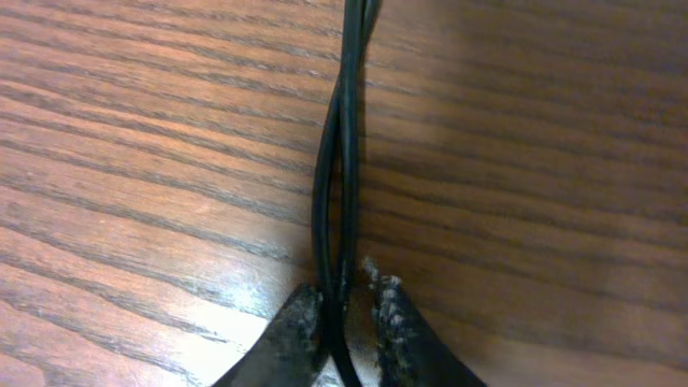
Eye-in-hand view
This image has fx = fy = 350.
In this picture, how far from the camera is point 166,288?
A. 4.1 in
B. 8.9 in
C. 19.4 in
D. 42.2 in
A. 4.1 in
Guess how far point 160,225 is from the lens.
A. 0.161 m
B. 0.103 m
B. 0.103 m
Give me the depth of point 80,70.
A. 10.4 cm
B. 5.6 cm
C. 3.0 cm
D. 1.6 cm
A. 10.4 cm
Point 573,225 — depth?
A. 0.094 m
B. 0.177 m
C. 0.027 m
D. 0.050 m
A. 0.094 m
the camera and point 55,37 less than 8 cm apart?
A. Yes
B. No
B. No
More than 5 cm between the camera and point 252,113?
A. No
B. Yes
B. Yes
